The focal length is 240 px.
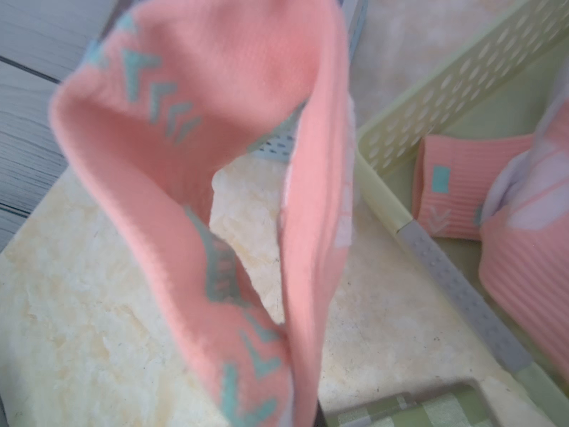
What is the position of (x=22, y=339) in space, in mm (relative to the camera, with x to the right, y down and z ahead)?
(-353, 158, 315)

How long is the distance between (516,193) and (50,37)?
549mm

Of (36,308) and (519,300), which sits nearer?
(519,300)

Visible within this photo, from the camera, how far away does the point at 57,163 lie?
1.382ft

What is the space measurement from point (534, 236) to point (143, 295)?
0.345m

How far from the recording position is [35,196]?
0.421 meters

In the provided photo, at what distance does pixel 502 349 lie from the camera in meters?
0.107

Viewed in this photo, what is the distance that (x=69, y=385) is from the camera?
273 millimetres

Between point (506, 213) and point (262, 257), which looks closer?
point (506, 213)

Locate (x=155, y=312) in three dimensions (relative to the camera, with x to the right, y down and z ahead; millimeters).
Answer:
(-145, 104, 264)

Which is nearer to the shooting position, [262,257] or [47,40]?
[262,257]

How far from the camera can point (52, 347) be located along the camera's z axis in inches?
11.67

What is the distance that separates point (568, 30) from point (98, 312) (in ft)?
1.725

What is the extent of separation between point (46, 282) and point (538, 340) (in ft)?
1.678

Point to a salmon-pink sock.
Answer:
[187,148]

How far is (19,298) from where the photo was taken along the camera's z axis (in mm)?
338

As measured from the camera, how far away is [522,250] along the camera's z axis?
13.4cm

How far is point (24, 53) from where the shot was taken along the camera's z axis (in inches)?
13.24
